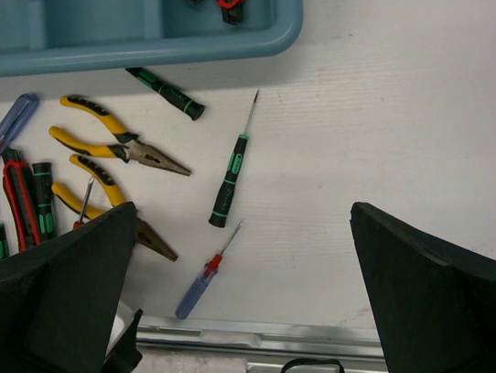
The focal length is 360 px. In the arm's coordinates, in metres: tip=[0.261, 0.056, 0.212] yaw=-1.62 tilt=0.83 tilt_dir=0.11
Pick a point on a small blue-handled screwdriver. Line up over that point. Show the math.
Small blue-handled screwdriver: pixel (201, 281)
Spot straight below the gripper: (280, 173)
Error right in the image ≈ -0.082 m
Error up in the image ≈ -0.115 m
Image right, in the arm's axes = (cos(yaw), sin(yaw)) = (cos(-1.62), sin(-1.62)) = (-0.049, -0.999)
Image up, in the arm's axes = (-sin(yaw), cos(yaw)) = (0.999, -0.049)
Move = error right × image right + error up × image up = -0.082 × (-0.049, -0.999) + (-0.115) × (0.999, -0.049) = (-0.111, 0.088) m
Target = tip + move = (0.261, 0.056) + (-0.111, 0.088) = (0.150, 0.144) m
Distance to move = √((-0.111)² + 0.088²) = 0.142 m
Already lined up (within 0.02 m)? 0.142 ≥ 0.02, so no
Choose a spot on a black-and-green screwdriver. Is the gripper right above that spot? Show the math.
Black-and-green screwdriver: pixel (218, 219)
Spot straight below the gripper: (280, 173)
Error right in the image ≈ -0.062 m
Error up in the image ≈ -0.046 m
Image right, in the arm's axes = (cos(yaw), sin(yaw)) = (cos(-1.62), sin(-1.62)) = (-0.049, -0.999)
Image up, in the arm's axes = (-sin(yaw), cos(yaw)) = (0.999, -0.049)
Move = error right × image right + error up × image up = -0.062 × (-0.049, -0.999) + (-0.046) × (0.999, -0.049) = (-0.043, 0.064) m
Target = tip + move = (0.261, 0.056) + (-0.043, 0.064) = (0.218, 0.120) m
Distance to move = √((-0.043)² + 0.064²) = 0.077 m
Lined up (within 0.02 m)? 0.077 ≥ 0.02, so no
